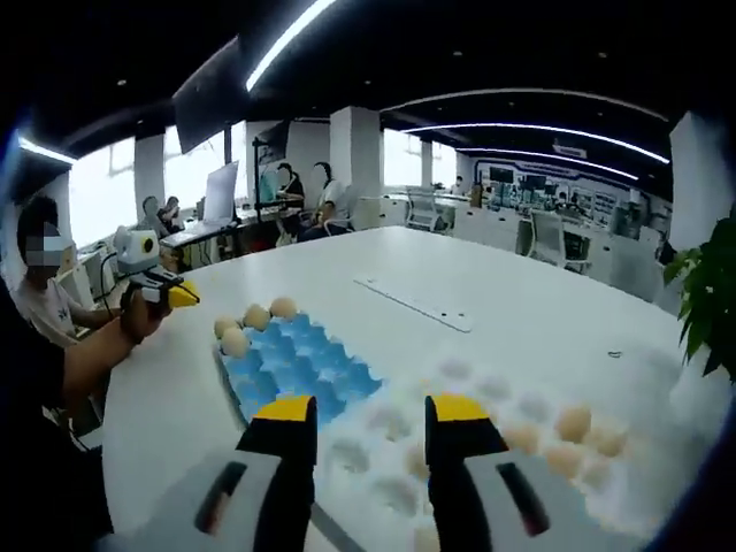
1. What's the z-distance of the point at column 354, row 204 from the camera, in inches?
roughly 89.3 in
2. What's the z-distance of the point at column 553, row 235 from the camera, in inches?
roughly 57.8 in
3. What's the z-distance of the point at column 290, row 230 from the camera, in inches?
roughly 91.3 in
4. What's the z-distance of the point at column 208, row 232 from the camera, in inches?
roughly 27.5 in
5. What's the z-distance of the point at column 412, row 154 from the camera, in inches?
roughly 210.9 in
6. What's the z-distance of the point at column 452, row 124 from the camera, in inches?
roughly 166.9 in
